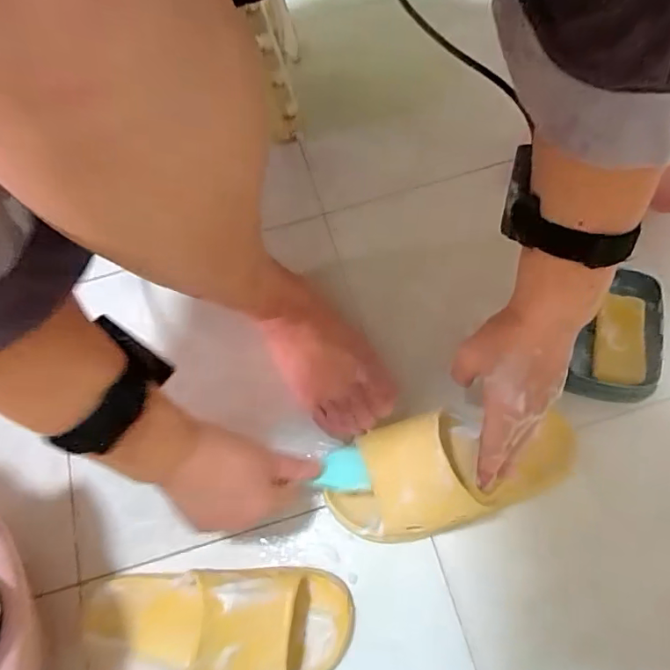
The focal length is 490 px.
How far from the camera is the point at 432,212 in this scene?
64.8 cm

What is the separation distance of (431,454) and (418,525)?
7.1 cm

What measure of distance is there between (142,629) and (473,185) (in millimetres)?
605

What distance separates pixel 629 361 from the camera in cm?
46.2

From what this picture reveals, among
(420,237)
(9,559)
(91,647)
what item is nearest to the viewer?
(9,559)

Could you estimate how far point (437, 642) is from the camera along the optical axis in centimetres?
41.7

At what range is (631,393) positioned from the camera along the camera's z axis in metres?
0.462

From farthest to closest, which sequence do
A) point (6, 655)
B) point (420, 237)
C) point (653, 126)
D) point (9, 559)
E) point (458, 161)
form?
point (458, 161), point (420, 237), point (9, 559), point (6, 655), point (653, 126)

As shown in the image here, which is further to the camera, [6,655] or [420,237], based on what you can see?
[420,237]

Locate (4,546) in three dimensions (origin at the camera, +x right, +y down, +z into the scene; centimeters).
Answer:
(-23.8, 15.4, 35.6)

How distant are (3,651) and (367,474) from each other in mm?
286

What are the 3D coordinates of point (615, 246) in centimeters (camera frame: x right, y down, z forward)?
(18.5, -5.8, 32.0)

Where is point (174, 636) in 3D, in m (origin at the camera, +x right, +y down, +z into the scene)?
(-0.141, 0.267, 0.424)

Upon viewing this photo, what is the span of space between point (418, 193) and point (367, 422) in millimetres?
348

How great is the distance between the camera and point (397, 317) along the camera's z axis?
64.5 cm

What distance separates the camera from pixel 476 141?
2.347ft

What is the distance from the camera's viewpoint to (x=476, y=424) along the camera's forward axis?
46.1cm

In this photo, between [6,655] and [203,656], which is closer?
[6,655]

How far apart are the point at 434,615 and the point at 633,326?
33.4cm

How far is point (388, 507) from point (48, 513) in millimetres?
332

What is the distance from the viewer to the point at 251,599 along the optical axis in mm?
377

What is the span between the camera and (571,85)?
0.273m
